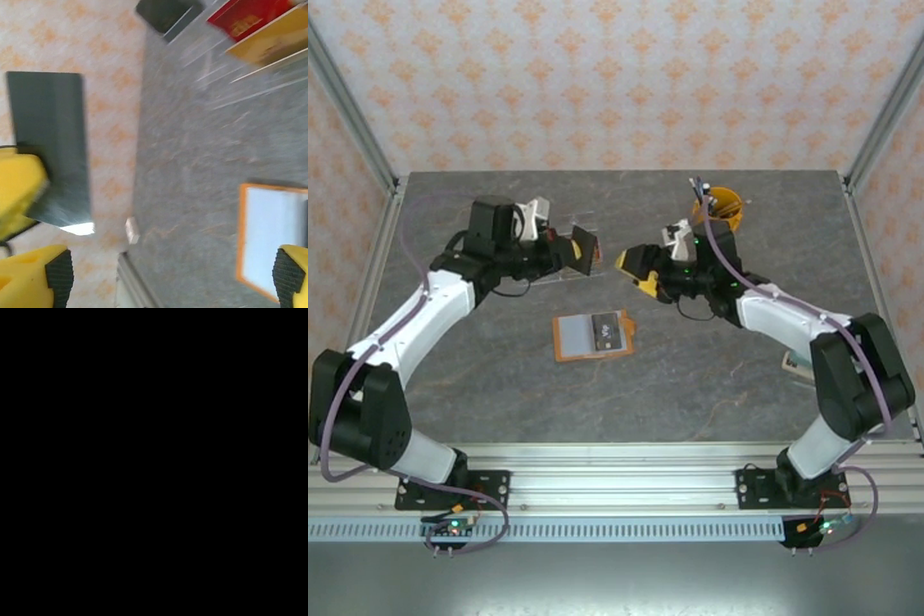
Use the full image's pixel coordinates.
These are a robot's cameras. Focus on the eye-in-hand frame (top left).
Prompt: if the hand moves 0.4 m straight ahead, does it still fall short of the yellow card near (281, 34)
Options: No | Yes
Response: No

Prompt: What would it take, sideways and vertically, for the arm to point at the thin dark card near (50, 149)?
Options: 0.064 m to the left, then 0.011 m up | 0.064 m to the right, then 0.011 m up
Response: 0.064 m to the left, then 0.011 m up

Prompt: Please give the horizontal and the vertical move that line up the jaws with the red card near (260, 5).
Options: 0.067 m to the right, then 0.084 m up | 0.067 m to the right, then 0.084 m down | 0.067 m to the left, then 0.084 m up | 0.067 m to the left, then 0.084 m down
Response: 0.067 m to the right, then 0.084 m up

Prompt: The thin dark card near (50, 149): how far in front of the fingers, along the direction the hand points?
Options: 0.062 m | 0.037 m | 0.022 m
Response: 0.062 m

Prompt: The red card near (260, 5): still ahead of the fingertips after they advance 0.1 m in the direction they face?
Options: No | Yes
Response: Yes

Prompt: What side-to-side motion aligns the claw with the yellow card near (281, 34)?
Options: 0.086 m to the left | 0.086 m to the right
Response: 0.086 m to the right

